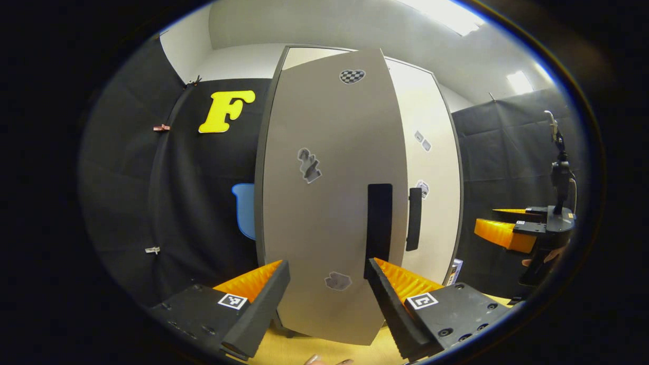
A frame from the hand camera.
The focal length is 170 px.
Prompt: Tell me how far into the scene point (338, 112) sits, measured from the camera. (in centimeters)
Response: 27.4 centimeters

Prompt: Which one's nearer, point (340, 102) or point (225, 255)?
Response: point (340, 102)

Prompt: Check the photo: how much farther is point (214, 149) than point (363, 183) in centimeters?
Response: 46.5 centimeters

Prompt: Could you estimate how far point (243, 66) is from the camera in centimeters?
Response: 79.2 centimeters

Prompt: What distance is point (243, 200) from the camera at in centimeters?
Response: 75.7 centimeters

